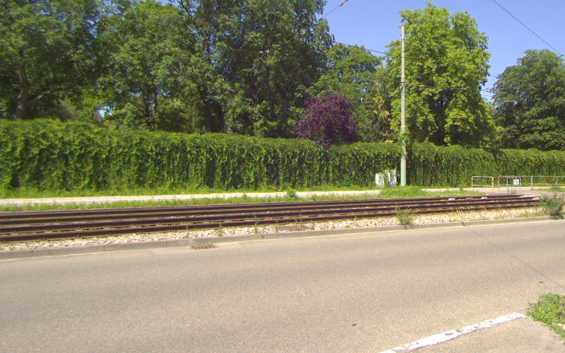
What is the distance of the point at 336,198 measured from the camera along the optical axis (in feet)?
57.5

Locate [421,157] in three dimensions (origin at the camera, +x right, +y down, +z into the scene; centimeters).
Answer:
(975, -126, 2766)

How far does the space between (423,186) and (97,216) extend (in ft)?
65.6

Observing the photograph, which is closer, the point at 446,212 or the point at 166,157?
the point at 446,212

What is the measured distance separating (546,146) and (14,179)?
45091mm

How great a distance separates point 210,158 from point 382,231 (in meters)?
13.6

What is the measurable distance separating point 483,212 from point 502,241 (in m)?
4.86

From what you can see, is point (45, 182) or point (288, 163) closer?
point (45, 182)

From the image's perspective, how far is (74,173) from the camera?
18.7 metres

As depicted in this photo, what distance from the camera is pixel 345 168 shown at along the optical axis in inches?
982

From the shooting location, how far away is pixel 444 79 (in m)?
33.8

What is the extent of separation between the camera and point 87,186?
61.9 feet

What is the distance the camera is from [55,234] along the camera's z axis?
30.0 ft

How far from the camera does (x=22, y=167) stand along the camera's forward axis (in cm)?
1800

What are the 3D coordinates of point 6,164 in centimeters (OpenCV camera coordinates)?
(-1107, -50, 1773)

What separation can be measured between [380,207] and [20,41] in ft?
63.6

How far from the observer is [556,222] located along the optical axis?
417 inches

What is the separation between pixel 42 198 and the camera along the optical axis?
15984 mm

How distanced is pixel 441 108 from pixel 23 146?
2950 cm

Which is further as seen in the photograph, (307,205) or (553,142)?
(553,142)

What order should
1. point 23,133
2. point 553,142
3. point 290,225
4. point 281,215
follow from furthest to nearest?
point 553,142 > point 23,133 > point 281,215 > point 290,225

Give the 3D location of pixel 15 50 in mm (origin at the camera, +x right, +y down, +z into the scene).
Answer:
(-15686, -7234, 25703)

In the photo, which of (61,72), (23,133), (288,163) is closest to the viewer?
(23,133)
